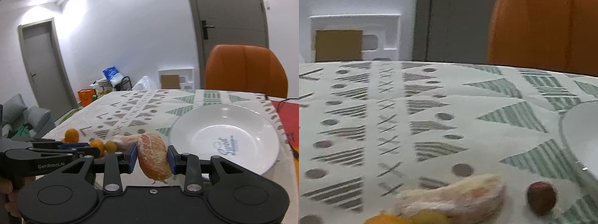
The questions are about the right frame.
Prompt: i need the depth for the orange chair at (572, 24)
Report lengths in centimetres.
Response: About 78.1 centimetres.

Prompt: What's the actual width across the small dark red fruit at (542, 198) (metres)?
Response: 0.024 metres wide.

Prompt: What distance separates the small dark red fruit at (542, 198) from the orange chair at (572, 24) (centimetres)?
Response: My estimate is 65.7 centimetres.

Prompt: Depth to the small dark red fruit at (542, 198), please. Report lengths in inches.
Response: Maybe 10.2 inches.

